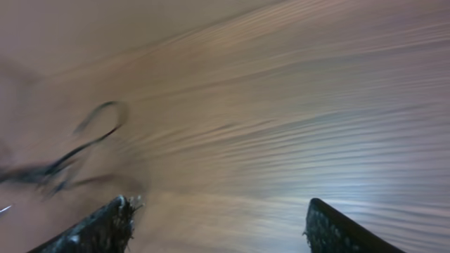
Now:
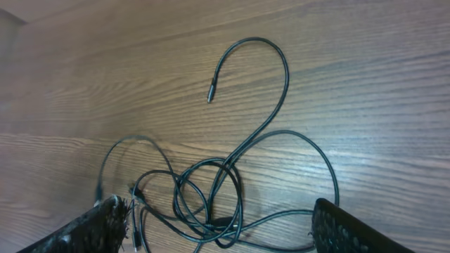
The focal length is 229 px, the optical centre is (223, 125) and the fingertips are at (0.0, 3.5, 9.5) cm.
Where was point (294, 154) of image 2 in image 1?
[293, 205]
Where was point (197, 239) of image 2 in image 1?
out of view
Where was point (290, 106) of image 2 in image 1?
[287, 156]
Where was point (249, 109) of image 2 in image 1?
[247, 160]
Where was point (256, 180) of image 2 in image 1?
[257, 230]
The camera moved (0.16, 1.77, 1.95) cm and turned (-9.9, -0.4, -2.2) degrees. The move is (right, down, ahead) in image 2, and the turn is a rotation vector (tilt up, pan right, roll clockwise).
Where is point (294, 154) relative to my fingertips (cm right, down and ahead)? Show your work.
In image 1: (293, 205)
Lens distortion: small, but the point shifts too little to triangulate reliably
Depth: about 29.7 cm
Right of the camera: about 9.3 cm
Down from the camera: about 3.9 cm
Offset = (right, down, depth) - fingertips = (9.3, 3.9, 29.7) - (0.0, 3.5, 9.5) = (9.3, 0.4, 20.2) cm
Would the fingertips close on that exact spot? no
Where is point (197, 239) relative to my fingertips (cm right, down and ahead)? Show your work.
In image 1: out of view, so can't triangulate
Depth: about 31.5 cm
Right of the camera = (x - centre x) * depth / focal length = (197 - 223) * 31.5 / 229 = -3.6 cm
Down from the camera = (y - centre y) * depth / focal length = (239 - 125) * 31.5 / 229 = 15.7 cm
Offset = (right, down, depth) - fingertips = (-3.6, 15.7, 31.5) - (0.0, 3.5, 9.5) = (-3.6, 12.2, 22.0) cm
Would the fingertips close on that exact spot? no
